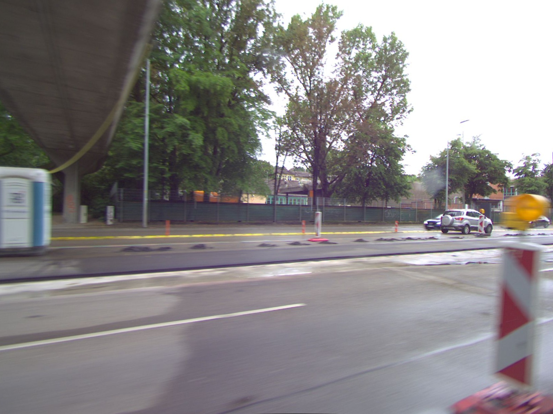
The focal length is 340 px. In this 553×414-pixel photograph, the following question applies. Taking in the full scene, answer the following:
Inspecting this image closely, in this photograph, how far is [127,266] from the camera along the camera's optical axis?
811cm

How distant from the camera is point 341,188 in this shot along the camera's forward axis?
33895 mm

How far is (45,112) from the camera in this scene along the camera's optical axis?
557 inches

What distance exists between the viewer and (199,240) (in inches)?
518

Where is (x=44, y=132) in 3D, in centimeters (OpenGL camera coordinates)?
(-1197, 368, -1847)

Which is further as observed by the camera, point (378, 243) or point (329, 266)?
point (378, 243)

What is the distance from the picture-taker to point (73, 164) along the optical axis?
77.7 feet

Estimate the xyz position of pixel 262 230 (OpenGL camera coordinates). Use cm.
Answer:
(-78, -130, -1964)

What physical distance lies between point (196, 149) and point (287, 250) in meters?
13.7

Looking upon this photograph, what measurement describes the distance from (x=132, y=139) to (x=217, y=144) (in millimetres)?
6191

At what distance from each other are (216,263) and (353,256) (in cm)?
429

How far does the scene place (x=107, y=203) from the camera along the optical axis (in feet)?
78.0

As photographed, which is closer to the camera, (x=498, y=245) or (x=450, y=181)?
(x=498, y=245)

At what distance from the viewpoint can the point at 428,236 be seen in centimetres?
1623

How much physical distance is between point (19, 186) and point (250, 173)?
18.1 meters

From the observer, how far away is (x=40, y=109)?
13579 mm

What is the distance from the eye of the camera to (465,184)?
143 feet

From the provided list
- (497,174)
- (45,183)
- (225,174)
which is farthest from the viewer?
(497,174)

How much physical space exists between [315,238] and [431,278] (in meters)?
8.00

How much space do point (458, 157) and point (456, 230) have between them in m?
21.9

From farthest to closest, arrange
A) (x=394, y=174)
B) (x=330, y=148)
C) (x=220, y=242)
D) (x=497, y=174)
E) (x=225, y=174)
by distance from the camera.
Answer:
(x=497, y=174) > (x=330, y=148) > (x=394, y=174) > (x=225, y=174) > (x=220, y=242)

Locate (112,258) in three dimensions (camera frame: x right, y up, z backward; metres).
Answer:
(-4.15, -1.28, -8.94)
